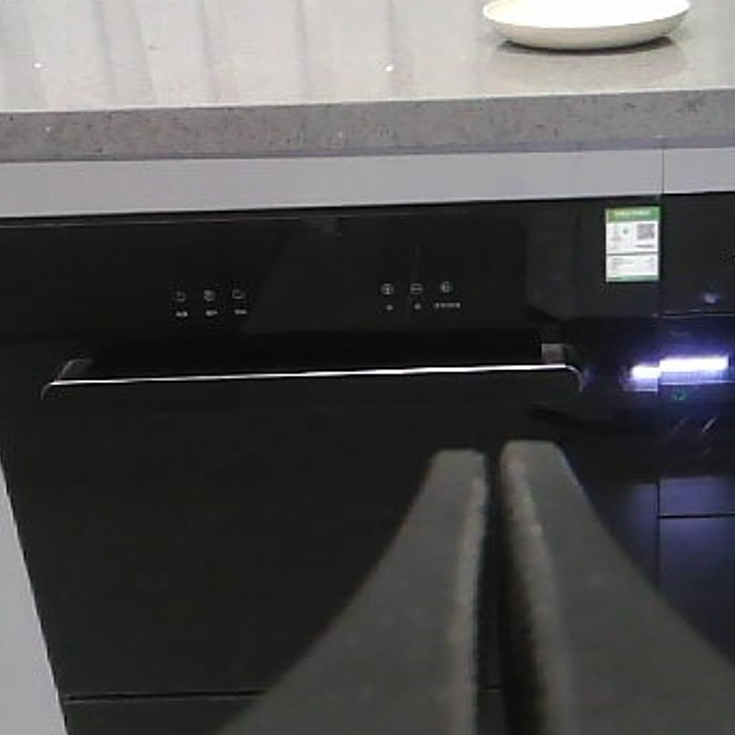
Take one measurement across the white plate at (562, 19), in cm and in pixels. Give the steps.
Physical size: about 17.6 cm
Edge pixels: (486, 19), (682, 19)
Size in pixels = 682 - 486 = 196 px
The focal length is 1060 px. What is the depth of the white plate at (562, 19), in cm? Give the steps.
Depth = focal length * physical size / size in pixels = 1060 * 17.6 / 196 = 95.2 cm
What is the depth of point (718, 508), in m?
0.969
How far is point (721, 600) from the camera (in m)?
1.010
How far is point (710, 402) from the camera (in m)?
0.927
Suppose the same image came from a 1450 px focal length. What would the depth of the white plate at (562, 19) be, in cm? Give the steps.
Depth = focal length * physical size / size in pixels = 1450 * 17.6 / 196 = 130.2 cm
